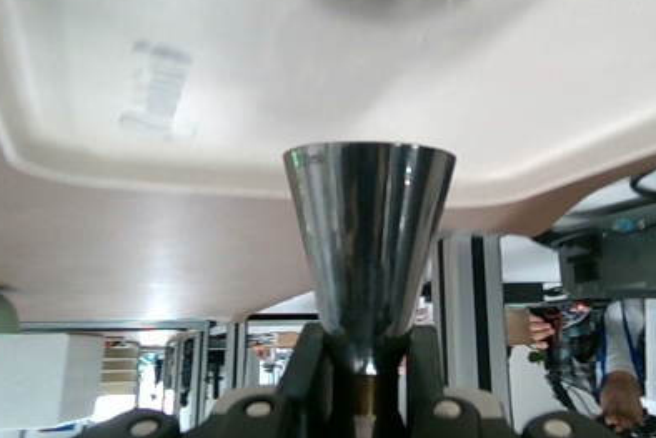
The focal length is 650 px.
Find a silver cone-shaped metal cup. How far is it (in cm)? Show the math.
Location: (367, 200)
Edge pixels: (369, 144), (369, 373)
Span in pixels = 373 - 144 = 229 px
True span: about 4.9 cm
Distance from the camera = focal length * true span / span in pixels = 650 * 4.9 / 229 = 13.9 cm
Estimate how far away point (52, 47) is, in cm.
17.2
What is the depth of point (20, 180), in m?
0.308
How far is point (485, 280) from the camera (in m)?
0.455
